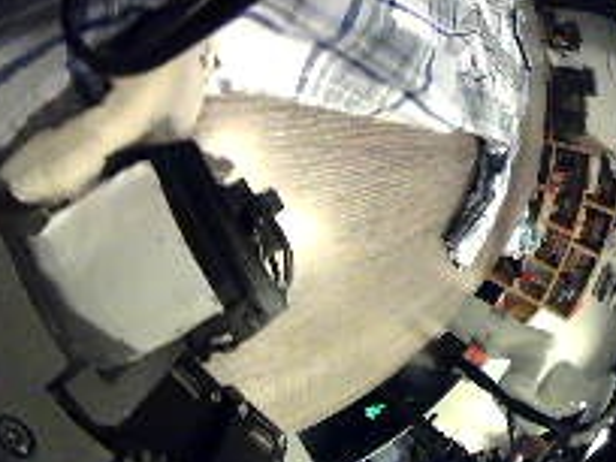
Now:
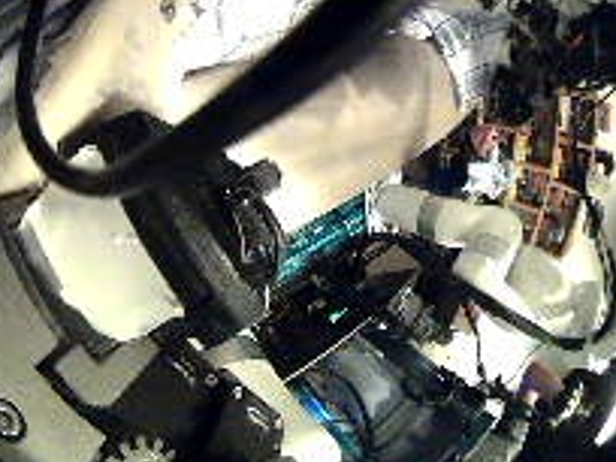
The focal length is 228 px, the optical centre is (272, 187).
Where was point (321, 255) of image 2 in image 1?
hidden
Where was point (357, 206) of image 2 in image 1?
hidden
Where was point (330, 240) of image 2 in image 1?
hidden
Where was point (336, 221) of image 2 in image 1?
hidden
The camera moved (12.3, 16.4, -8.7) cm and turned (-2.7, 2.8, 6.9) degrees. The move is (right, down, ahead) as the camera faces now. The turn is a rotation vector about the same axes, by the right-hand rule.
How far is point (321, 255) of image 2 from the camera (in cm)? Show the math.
Same point in image 1: hidden, so can't triangulate
Depth: about 48.5 cm
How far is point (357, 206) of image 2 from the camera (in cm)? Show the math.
Same point in image 1: hidden, so can't triangulate
Depth: about 50.0 cm
